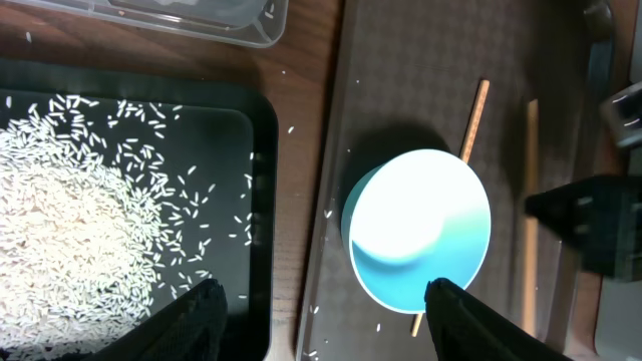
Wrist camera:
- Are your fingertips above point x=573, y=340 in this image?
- Yes.
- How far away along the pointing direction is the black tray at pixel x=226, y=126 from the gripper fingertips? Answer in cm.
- Around 15.2 cm forward.
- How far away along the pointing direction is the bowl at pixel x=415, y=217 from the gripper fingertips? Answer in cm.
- Around 16.7 cm forward.
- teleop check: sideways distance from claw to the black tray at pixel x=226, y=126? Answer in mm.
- About 68 mm to the left, I think.
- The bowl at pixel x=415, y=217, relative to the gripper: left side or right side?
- The answer is right.
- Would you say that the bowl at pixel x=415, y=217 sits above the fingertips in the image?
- Yes.
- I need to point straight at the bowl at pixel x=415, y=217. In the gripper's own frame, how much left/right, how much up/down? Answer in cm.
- You'd move 8.0 cm to the right and 7.8 cm down.
